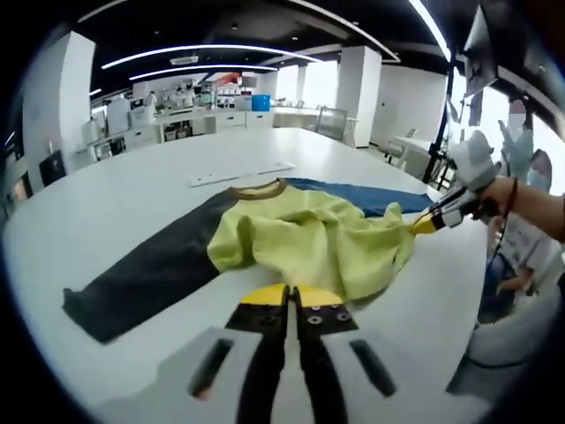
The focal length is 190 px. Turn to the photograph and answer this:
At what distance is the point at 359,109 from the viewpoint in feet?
12.50

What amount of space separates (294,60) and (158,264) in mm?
7555

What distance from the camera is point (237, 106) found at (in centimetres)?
259.6

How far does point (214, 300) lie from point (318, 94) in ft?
20.53

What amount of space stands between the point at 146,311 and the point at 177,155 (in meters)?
0.60

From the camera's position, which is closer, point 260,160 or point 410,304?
point 410,304

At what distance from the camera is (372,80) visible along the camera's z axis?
3.53 m

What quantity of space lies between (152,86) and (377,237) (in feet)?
24.95

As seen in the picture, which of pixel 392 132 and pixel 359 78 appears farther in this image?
pixel 392 132

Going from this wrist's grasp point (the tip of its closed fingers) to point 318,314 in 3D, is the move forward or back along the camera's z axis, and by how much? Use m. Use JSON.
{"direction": "back", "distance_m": 0.047}

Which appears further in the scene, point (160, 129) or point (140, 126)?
point (160, 129)

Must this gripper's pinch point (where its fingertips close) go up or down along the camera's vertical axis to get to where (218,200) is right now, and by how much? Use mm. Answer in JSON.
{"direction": "up", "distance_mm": 64}

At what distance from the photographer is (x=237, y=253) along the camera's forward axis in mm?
236

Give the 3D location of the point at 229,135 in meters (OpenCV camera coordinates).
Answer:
(-0.300, -0.362, 0.864)

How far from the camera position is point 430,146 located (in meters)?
0.67

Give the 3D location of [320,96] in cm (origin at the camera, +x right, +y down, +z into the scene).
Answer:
(99.6, -345.6, 506.1)

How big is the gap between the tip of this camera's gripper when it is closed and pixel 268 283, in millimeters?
102

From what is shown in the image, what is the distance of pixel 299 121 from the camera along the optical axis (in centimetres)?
315.7

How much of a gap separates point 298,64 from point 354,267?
7.42m

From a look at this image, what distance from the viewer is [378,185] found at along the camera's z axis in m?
0.49

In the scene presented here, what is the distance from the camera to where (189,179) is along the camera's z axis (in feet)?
1.40

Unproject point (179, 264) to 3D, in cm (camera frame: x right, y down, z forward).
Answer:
(-14.8, 7.8, 21.2)

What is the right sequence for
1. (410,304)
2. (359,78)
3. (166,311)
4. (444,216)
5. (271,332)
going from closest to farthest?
(271,332)
(166,311)
(410,304)
(444,216)
(359,78)

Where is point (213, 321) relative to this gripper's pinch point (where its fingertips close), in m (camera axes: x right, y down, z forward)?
(-0.079, 0.073, 0.036)

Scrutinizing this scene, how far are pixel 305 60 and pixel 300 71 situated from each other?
0.54 metres

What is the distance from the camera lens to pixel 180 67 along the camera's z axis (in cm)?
413.8

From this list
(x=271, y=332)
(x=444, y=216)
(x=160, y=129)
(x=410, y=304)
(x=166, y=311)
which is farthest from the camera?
(x=160, y=129)
